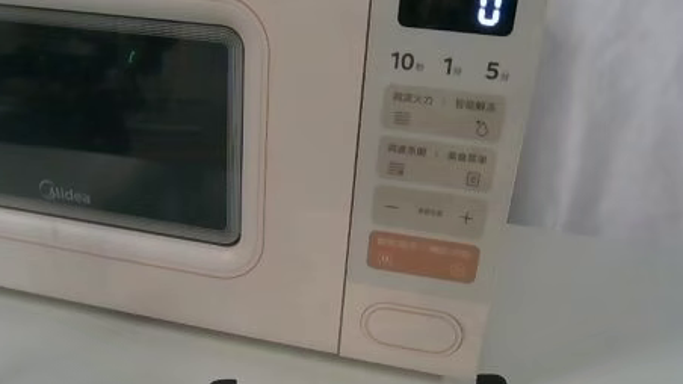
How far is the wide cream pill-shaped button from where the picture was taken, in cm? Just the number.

33.6

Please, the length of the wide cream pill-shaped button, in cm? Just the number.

5.6

